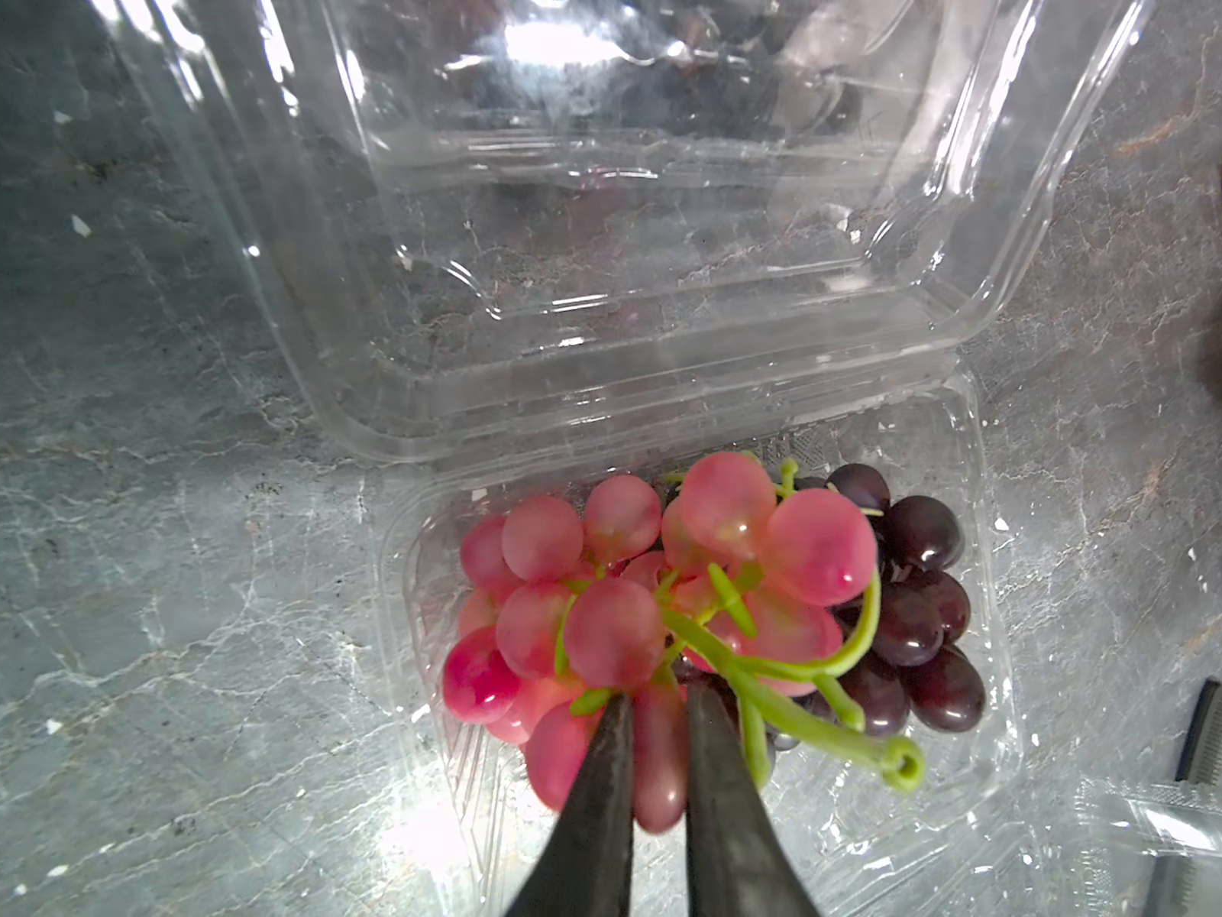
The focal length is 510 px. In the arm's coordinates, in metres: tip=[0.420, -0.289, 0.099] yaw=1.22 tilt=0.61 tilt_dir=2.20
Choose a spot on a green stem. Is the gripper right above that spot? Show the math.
Green stem: pixel (903, 766)
Going straight down, the gripper lands at: (661, 728)
Offset right in the image ~ 0.043 m
Offset up in the image ~ -0.008 m
Image right, in the arm's axes = (cos(yaw), sin(yaw)) = (cos(1.22), sin(1.22)) = (0.344, 0.939)
Image up, in the arm's axes = (-sin(yaw), cos(yaw)) = (-0.939, 0.344)
Move = offset right * image right + offset up * image up = 0.043 * (0.344, 0.939) + (-0.008) * (-0.939, 0.344) = (0.022, 0.038) m
Goal = tip + move = (0.420, -0.289) + (0.022, 0.038) = (0.442, -0.251) m
Distance to move = sqrt(0.022**2 + 0.038**2) = 0.044 m
Lined up (within 0.02 m)? 0.044 >= 0.02, so no
